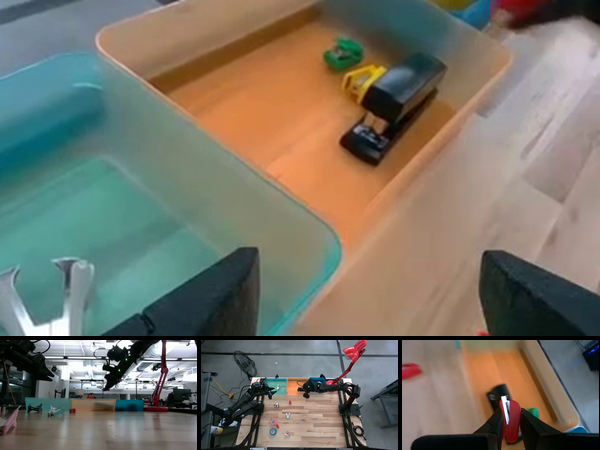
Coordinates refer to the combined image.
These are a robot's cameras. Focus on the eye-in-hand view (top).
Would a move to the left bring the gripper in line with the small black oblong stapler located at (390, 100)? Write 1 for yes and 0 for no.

0

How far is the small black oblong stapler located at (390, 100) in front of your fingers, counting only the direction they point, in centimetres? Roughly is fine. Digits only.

26

